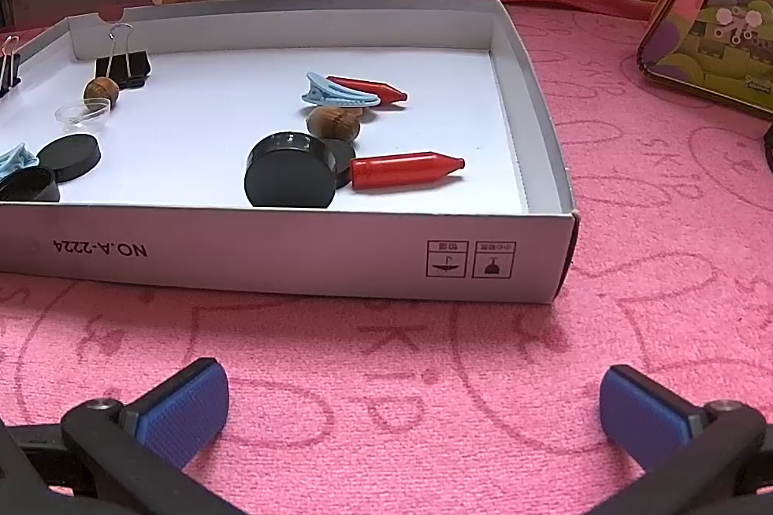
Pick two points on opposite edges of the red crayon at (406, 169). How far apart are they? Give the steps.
Physical span ≈ 4.6 cm
Edges: (351, 173), (464, 165)
Span in pixels = √((464 − 351)² + (173 − 165)²) = 113 px
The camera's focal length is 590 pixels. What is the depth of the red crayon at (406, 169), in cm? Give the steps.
Distance = focal length × physical span / span in pixels = 590 × 4.6 / 113 = 24.0 cm
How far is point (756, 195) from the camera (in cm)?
24.4
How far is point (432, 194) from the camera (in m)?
0.234
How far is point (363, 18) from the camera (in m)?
0.350
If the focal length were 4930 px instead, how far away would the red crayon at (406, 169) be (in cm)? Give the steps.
Distance = focal length × physical span / span in pixels = 4930 × 4.6 / 113 = 200.7 cm
